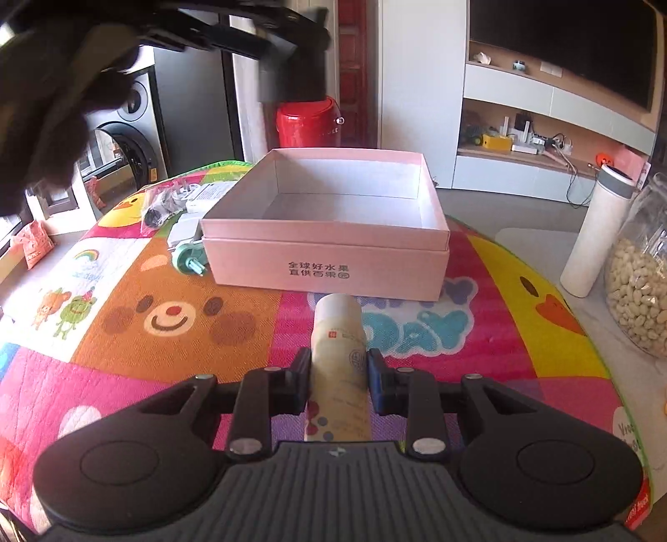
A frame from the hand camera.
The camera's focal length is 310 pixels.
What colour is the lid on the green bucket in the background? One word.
Red
How far off is the colourful play mat located at (166, 316) from whoever took this picture?
0.246 metres
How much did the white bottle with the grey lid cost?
The photo can't show what the bottle cost.
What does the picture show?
A black gripper holds a cream bottle over a table with a colourful cartoon cover, a pink open box and a jar of nuts, with a TV and a washing machine in the background.
Need the farther of the open pink cardboard box located at (329, 259) and the cream cylindrical bottle located at (340, 367) from the camera.
The open pink cardboard box
Which is nearer to us in this shot, point (355, 49) or point (556, 377)?
Point (556, 377)
If you stretched a string from the colourful play mat located at (166, 316) straight to the open pink cardboard box located at (329, 259), how long would it be?
0.153 metres
